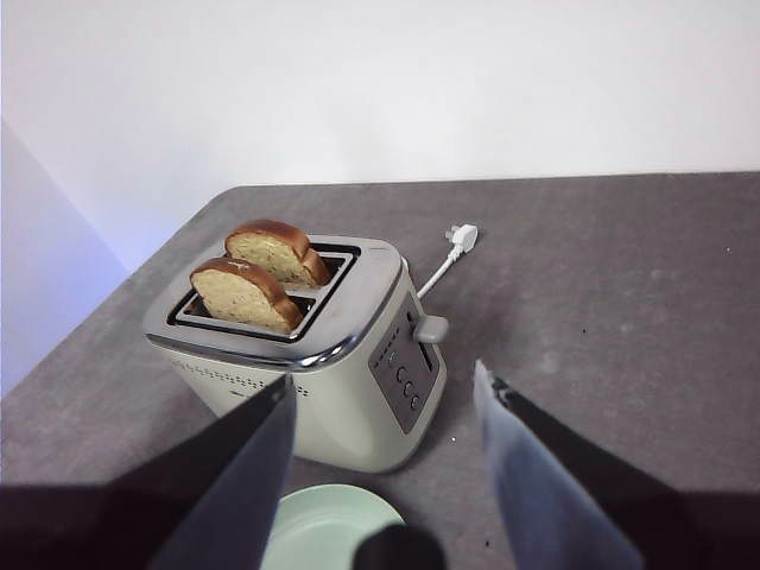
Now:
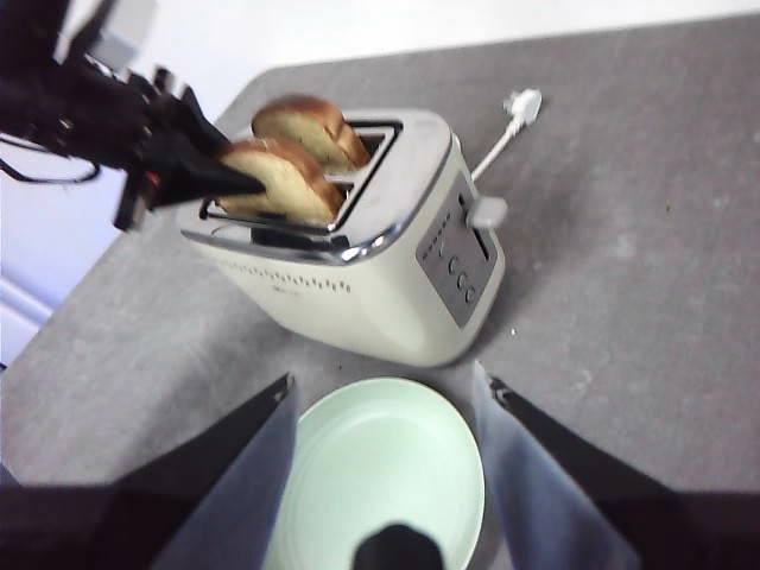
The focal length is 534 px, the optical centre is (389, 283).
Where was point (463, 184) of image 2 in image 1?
[411, 303]
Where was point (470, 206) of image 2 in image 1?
[417, 322]
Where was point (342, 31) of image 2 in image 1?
[305, 161]
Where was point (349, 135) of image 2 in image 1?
[313, 257]
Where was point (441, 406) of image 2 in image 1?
[384, 511]
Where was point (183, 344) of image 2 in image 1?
[126, 449]
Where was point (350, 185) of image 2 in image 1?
[312, 300]
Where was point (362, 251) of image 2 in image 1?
[321, 358]
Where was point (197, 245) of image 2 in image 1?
[159, 348]
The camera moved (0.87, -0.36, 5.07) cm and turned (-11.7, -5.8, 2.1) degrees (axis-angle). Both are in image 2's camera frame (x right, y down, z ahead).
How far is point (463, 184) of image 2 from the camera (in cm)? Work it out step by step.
In image 1: (411, 303)
Lens distortion: small
Corrected for the turn = (411, 303) rotated by (11.7, 5.8, -2.1) degrees = (465, 191)
Disparity in y = 191 - 184 = 7 px, too small to triangulate
Estimated depth ~ 40.9 cm
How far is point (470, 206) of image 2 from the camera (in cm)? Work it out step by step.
In image 1: (417, 322)
Lens distortion: small
Corrected for the turn = (417, 322) rotated by (11.7, 5.8, -2.1) degrees = (472, 210)
Disparity in y = 210 - 206 = 4 px, too small to triangulate
Estimated depth ~ 41.7 cm
